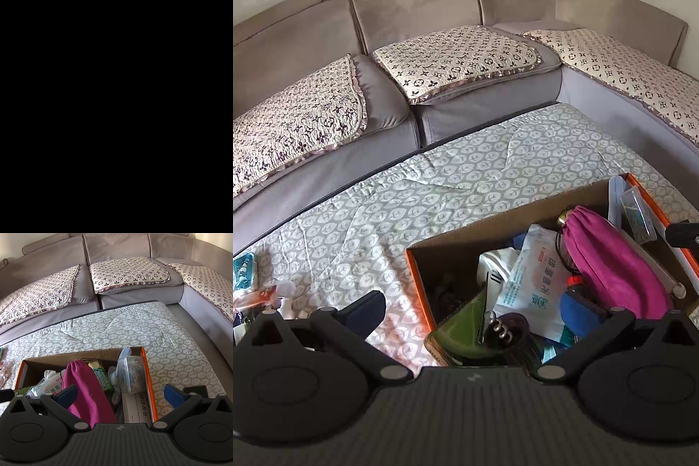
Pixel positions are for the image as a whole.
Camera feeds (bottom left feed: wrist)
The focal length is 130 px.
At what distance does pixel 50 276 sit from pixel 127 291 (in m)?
0.791

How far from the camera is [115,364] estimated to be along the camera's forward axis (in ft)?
0.919

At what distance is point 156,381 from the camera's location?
309 millimetres

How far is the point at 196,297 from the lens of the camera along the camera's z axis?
0.818 metres

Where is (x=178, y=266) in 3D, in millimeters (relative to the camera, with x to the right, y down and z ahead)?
(550, -757, 943)

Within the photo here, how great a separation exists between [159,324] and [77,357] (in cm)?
29.4

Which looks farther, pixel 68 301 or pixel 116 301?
pixel 116 301

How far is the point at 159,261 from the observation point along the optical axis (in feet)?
3.527

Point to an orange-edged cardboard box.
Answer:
(148, 374)

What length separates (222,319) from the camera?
0.645 m

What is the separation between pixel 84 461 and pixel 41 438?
0.86 inches

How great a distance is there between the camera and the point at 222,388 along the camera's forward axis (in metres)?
0.271

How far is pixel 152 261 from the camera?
3.343 ft

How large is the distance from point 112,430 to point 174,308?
3.876 feet

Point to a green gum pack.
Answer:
(100, 376)

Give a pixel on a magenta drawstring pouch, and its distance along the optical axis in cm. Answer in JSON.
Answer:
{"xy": [87, 387], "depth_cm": 18.8}

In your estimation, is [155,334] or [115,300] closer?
[155,334]

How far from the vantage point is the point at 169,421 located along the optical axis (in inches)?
2.24

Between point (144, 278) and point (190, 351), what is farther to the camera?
point (144, 278)

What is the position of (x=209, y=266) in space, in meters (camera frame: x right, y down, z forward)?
(1.070, -0.999, 1.053)
